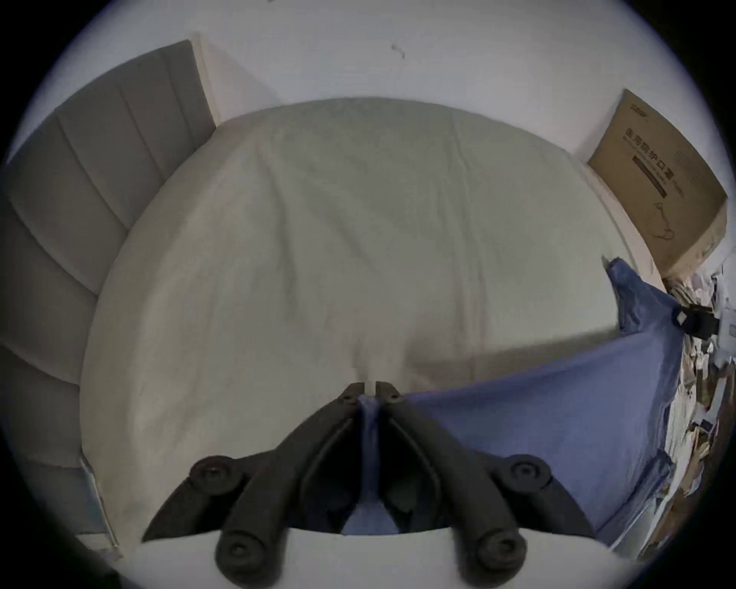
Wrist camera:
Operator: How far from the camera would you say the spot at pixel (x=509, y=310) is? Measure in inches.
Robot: approx. 7.4 in
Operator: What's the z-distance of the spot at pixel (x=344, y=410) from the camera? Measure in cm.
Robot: approx. 8.3 cm
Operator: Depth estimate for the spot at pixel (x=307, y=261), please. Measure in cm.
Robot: approx. 20.5 cm
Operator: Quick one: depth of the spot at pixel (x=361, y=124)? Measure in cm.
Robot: approx. 36.3 cm
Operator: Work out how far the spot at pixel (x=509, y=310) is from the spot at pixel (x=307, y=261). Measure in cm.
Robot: approx. 20.6 cm
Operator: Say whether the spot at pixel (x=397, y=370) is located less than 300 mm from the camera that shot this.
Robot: yep
